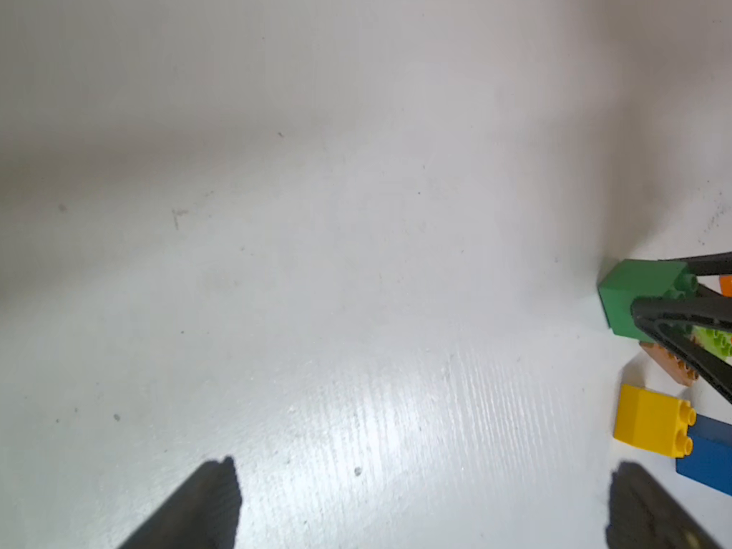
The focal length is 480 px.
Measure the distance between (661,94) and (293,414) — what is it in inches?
11.64

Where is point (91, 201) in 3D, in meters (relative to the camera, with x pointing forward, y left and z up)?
(0.144, 0.076, 0.020)

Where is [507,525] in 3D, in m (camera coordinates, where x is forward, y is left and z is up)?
(0.245, -0.072, -0.115)

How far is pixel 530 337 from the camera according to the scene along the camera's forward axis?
0.243 m

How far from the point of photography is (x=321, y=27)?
0.558 feet

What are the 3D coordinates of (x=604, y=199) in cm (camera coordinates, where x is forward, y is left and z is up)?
(26.6, -14.2, 4.2)

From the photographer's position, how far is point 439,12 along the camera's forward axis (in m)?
0.195

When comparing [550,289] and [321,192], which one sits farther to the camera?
[550,289]

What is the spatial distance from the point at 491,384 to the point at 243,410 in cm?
11.7

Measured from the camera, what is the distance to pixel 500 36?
0.214 metres

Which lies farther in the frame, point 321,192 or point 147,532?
point 321,192

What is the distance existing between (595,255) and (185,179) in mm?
221

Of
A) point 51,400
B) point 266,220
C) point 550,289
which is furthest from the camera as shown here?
point 550,289

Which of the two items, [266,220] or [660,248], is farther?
[660,248]

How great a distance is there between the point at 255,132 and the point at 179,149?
24 millimetres

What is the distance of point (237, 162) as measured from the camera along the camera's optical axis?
16.1 cm

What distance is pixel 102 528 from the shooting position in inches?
6.13

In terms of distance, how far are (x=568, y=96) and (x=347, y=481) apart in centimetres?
20.6

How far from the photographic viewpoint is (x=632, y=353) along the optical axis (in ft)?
0.965

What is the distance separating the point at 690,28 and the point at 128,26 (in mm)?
358

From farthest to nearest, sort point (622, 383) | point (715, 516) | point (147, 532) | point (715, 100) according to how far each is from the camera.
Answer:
point (715, 516), point (715, 100), point (622, 383), point (147, 532)

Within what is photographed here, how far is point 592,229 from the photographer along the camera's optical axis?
263mm

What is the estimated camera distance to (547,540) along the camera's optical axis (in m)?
0.262
